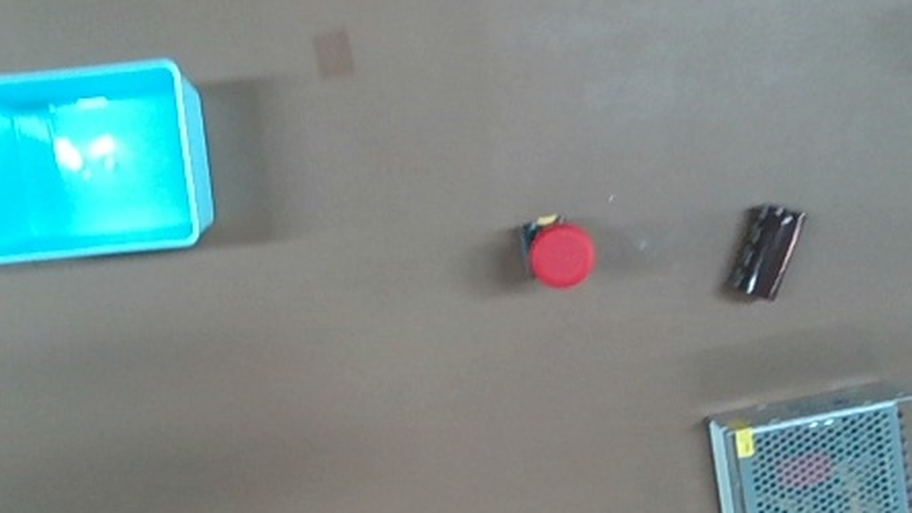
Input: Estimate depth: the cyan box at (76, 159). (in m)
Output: about 0.541 m
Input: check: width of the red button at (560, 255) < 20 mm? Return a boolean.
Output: false
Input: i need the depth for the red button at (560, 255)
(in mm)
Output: about 472 mm
